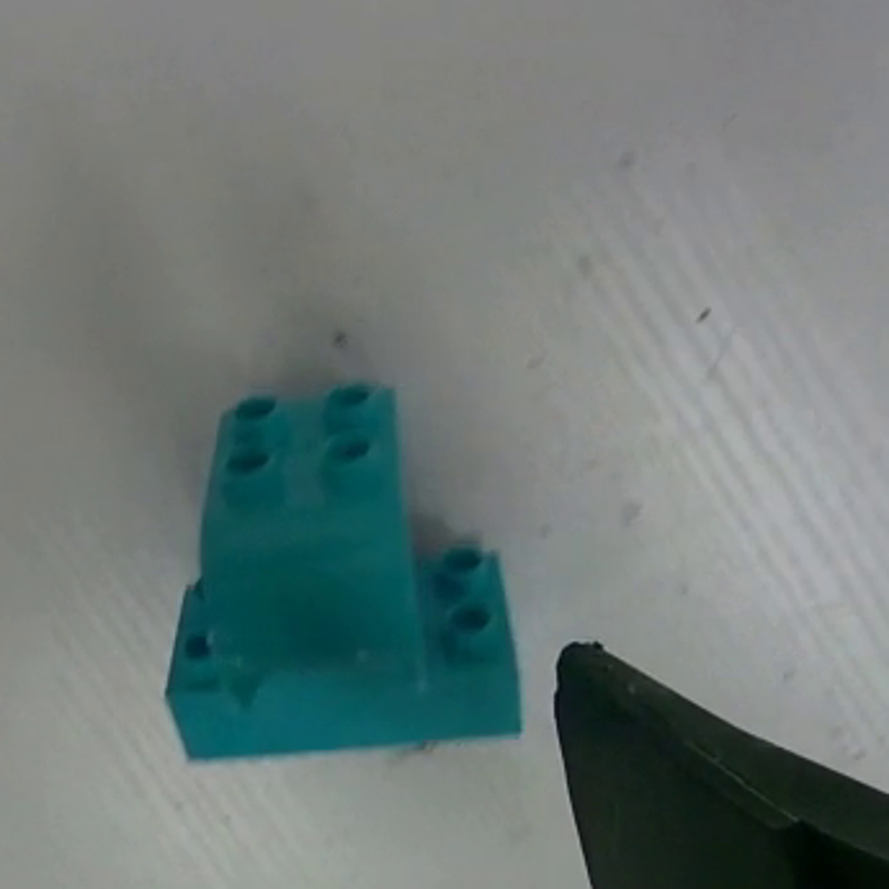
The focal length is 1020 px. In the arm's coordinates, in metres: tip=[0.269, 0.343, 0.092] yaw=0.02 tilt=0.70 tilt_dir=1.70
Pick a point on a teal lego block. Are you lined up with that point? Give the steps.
Teal lego block: at (325, 642)
Where the gripper would land if lowered vertically: (278, 649)
Gap right in the picture ~ 0.008 m
Gap up in the picture ~ 0.001 m
Picture right, in the arm's axes = (cos(yaw), sin(yaw)) = (cos(0.02), sin(0.02)) = (1.000, 0.020)
Picture up, in the arm's axes = (-sin(yaw), cos(yaw)) = (-0.020, 1.000)
Move = gap right * picture right + gap up * picture up = 0.008 * (1.000, 0.020) + 0.001 * (-0.020, 1.000) = (0.008, 0.001) m
Goal = tip + move = (0.269, 0.343) + (0.008, 0.001) = (0.277, 0.344) m
Length of the move = sqrt(0.008**2 + 0.001**2) = 0.008 m
Lined up (within 0.02 m)? 0.008 < 0.02, so yes
